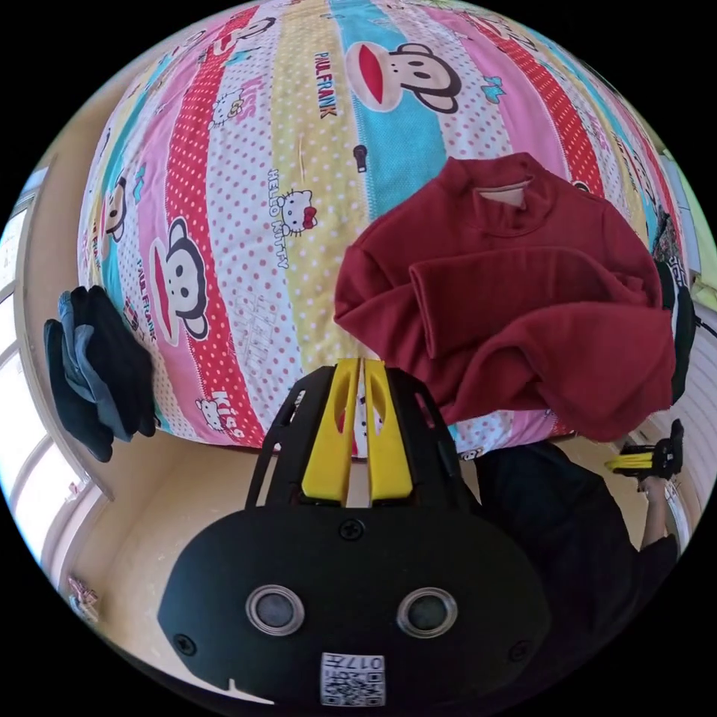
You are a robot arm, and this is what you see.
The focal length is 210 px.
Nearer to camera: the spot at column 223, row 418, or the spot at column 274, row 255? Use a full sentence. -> Of the spot at column 223, row 418 and the spot at column 274, row 255, the shallower in depth is the spot at column 274, row 255.
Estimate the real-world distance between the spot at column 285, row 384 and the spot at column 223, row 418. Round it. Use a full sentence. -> From the spot at column 285, row 384 to the spot at column 223, row 418 it is 17 cm.
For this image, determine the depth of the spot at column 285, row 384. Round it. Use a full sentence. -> Relative to the camera, the spot at column 285, row 384 sits at a depth of 31 cm.
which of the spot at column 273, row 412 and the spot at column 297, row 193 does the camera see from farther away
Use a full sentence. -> Seen from the camera, of the spot at column 273, row 412 and the spot at column 297, row 193 the further one is the spot at column 273, row 412.
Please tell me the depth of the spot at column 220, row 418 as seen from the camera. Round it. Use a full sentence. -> The z-distance from the camera to the spot at column 220, row 418 is 35 cm.
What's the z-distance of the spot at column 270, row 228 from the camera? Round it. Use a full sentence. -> Seen from the camera, the spot at column 270, row 228 lies at a depth of 22 cm.
